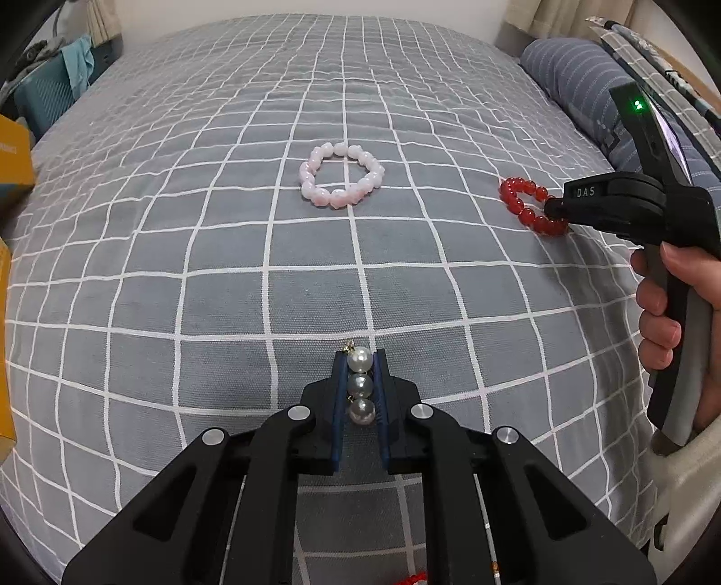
### Give me the depth of the spot at pixel x=443, y=155.
a. 33.8 cm b. 22.9 cm
b.

### How far does the spot at pixel x=399, y=438 lie from the point of view of this shot?
a. 3.8 cm b. 12.6 cm c. 6.9 cm
c.

### distance the spot at pixel x=274, y=277 and the spot at pixel x=206, y=344
a. 4.9 cm b. 15.6 cm c. 8.7 cm
a.

### Give the depth of the spot at pixel x=454, y=122 relative to the camera.
a. 45.9 cm b. 28.7 cm
b.

### Camera distance of the spot at pixel x=186, y=263?
a. 6.3 cm b. 13.6 cm
b.

### Please identify which of the spot at pixel x=418, y=429 and the spot at pixel x=274, y=277 is nearest the camera.
a. the spot at pixel x=274, y=277 b. the spot at pixel x=418, y=429
b.

